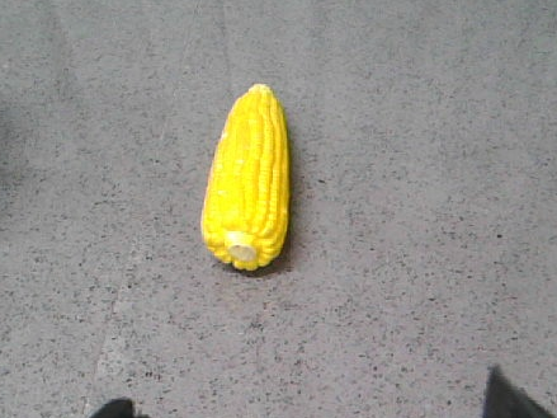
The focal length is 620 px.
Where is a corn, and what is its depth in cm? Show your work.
Position in the image: (244, 221)
Edge pixels: (211, 169), (289, 184)
Apparent span = sqrt((289 - 211)**2 + (184 - 169)**2) = 79 px
Real span ~ 4.9 cm
Depth = focal length * real span / apparent span = 620 * 4.9 / 79 = 38.5 cm
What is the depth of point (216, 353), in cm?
34.5
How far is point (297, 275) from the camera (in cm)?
38.4
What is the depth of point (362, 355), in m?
0.34
